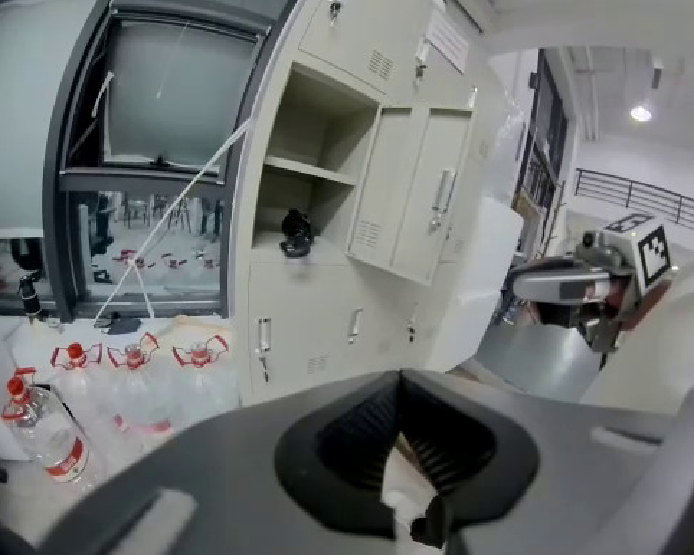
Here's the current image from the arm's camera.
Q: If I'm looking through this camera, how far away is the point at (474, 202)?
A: 79.6 centimeters.
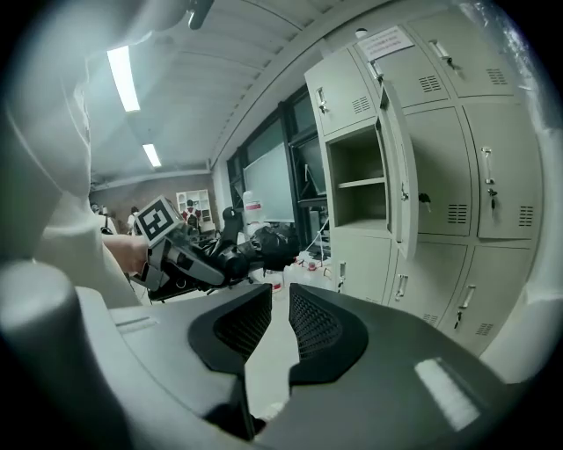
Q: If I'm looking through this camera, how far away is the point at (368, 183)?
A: 50.3 centimeters.
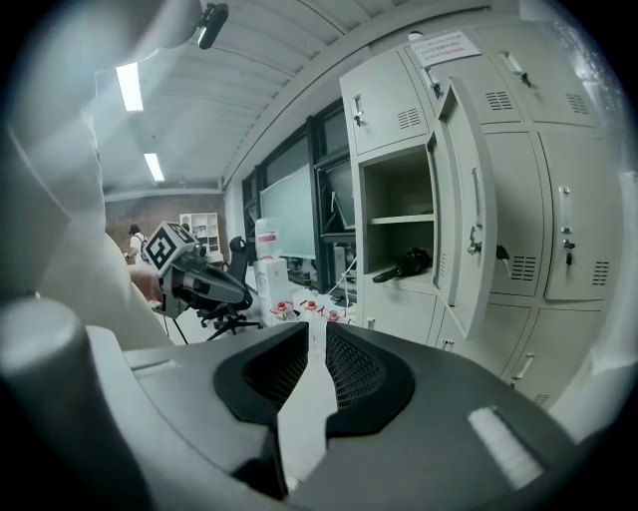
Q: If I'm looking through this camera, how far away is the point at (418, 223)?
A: 70.8 centimeters.
